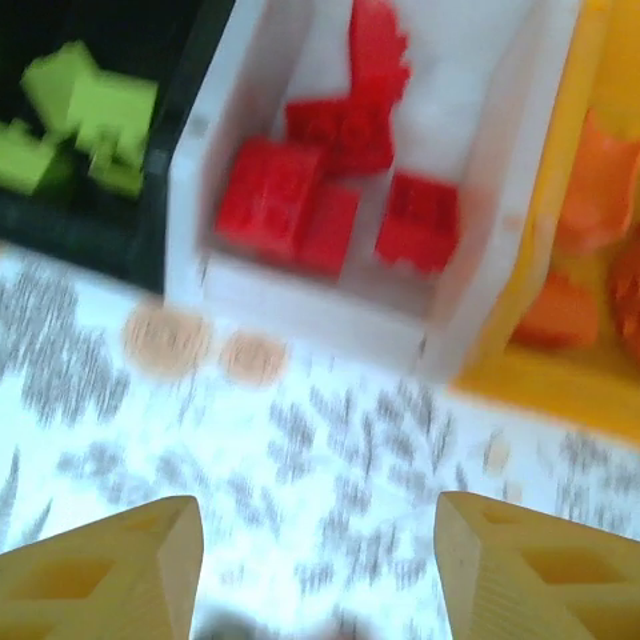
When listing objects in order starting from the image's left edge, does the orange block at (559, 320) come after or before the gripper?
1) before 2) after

2

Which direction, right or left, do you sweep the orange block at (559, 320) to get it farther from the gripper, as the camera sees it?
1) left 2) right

2

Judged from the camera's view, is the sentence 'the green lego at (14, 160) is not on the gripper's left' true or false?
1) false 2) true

1

